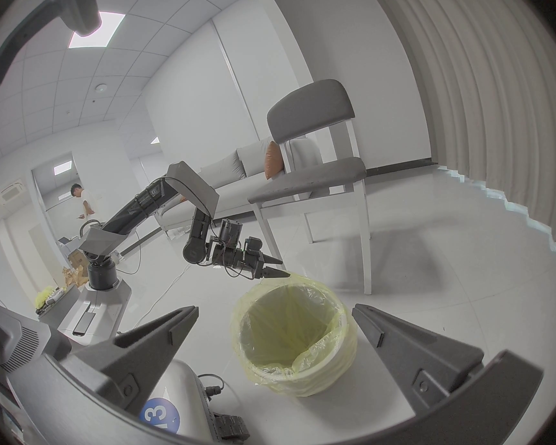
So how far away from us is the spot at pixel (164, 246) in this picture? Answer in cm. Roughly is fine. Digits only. 210
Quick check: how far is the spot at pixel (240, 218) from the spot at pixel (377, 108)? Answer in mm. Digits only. 2020
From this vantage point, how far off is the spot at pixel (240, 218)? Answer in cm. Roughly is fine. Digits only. 201
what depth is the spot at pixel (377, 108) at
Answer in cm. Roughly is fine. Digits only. 142
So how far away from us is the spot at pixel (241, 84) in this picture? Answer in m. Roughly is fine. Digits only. 1.80
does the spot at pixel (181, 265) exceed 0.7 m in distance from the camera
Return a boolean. true
